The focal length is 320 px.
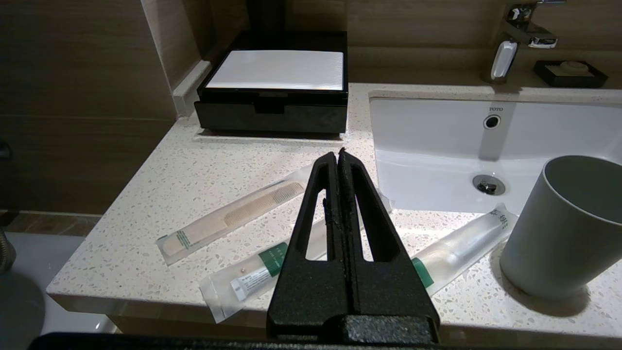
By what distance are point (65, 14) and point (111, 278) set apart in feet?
1.218

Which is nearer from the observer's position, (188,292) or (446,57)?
(188,292)

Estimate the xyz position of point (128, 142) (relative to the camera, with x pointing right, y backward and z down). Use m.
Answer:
(-0.329, -0.569, -0.060)

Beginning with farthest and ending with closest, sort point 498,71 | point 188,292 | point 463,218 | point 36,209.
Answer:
1. point 36,209
2. point 498,71
3. point 463,218
4. point 188,292

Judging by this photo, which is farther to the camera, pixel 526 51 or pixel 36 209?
pixel 36 209

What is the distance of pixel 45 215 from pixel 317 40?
74.3 cm

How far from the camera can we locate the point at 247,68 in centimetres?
49.9

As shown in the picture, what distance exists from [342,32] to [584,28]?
17.74 inches

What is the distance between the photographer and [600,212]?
257 millimetres

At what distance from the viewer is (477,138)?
61.9 cm

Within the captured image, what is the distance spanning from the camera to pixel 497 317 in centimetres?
26.3

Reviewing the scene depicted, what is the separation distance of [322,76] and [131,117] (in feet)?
1.078

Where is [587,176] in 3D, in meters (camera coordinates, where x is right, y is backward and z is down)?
(0.223, -0.253, 0.001)

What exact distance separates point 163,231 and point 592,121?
734mm

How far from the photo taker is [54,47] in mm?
464

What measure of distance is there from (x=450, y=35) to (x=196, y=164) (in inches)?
21.16

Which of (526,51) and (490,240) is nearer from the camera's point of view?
(490,240)

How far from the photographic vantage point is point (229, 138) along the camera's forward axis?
473mm

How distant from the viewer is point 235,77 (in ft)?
1.554

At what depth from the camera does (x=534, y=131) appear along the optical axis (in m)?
0.601

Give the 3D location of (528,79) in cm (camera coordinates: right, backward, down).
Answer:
(41.6, -60.1, -18.3)

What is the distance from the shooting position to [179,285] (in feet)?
0.972

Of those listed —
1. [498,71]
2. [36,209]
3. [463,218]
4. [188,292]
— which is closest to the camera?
[188,292]
